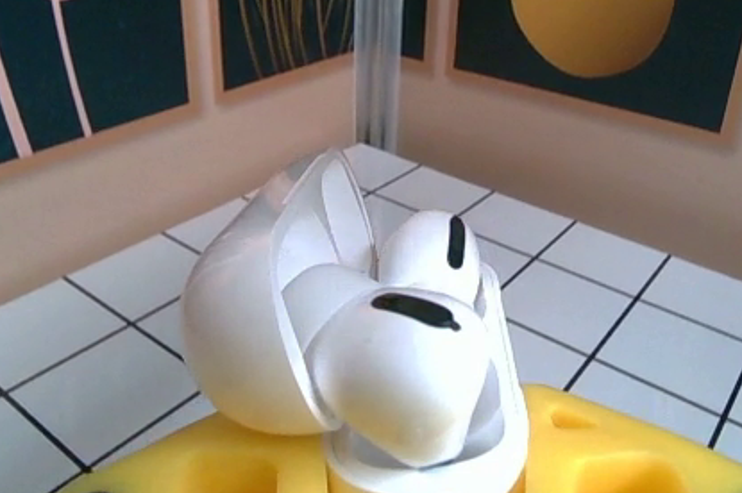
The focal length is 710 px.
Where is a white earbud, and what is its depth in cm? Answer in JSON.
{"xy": [399, 363], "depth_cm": 6.1}
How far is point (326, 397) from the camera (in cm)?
6.5
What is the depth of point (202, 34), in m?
0.68
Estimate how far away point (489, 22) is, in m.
0.80
